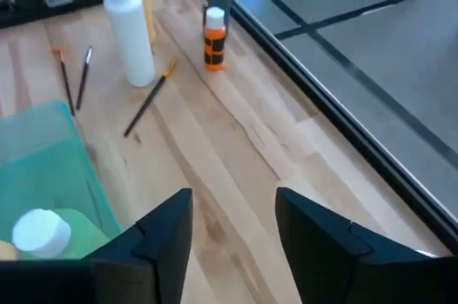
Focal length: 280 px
**Question:** If the two were slid sideways, each keeping its distance from the camera, until they overlapped in the picture, which of the small white cap seen at column 42, row 230 or the small orange bottle seen at column 216, row 31 would be on top?
**Answer:** the small white cap

**Question:** Which horizontal direction in the camera image points from the small orange bottle seen at column 216, row 31 toward the small white cap seen at column 42, row 230: right or left?
**Answer:** left

**Question:** A laser rangefinder at the camera fires one pulse that strikes both the small white cap seen at column 42, row 230 and the small orange bottle seen at column 216, row 31. Does the reflection off the small white cap seen at column 42, row 230 come back earlier?
**Answer:** yes

**Question:** To bring the small white cap seen at column 42, row 230 and the gripper together by moving only the small white cap seen at column 42, row 230, which way should it go in the camera view: left or right?
**Answer:** right

**Question:** Suppose the gripper picks items starting from the bottom of the frame and working up. Which of the small white cap seen at column 42, row 230 or the small orange bottle seen at column 216, row 31 does it pick second?
**Answer:** the small orange bottle

